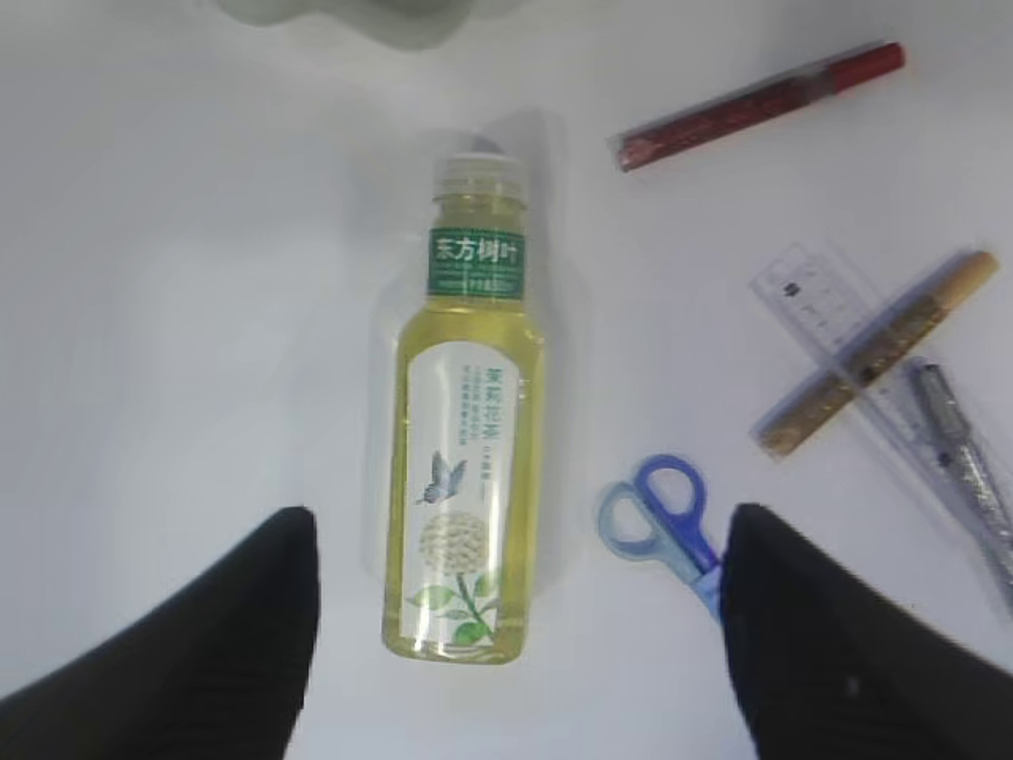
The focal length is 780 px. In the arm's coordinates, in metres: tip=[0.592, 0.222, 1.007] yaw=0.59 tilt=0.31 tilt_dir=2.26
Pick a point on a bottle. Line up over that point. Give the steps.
Bottle: at (464, 415)
Going straight down, the gripper lands at: (529, 406)
Error right in the picture ≈ -0.026 m
Error up in the picture ≈ -0.002 m
Picture right, in the arm's axes = (cos(yaw), sin(yaw)) = (cos(0.59), sin(0.59)) = (0.831, 0.556)
Picture up, in the arm's axes = (-sin(yaw), cos(yaw)) = (-0.556, 0.831)
Move = error right * picture right + error up * picture up = -0.026 * (0.831, 0.556) + (-0.002) * (-0.556, 0.831) = (-0.020, -0.016) m
New position = tip + move = (0.592, 0.222) + (-0.020, -0.016) = (0.572, 0.206) m
Distance to move = sqrt((-0.020)^2 + (-0.016)^2) = 0.026 m
Lined up to begin with (within 0.02 m)? 0.026 >= 0.02, so no
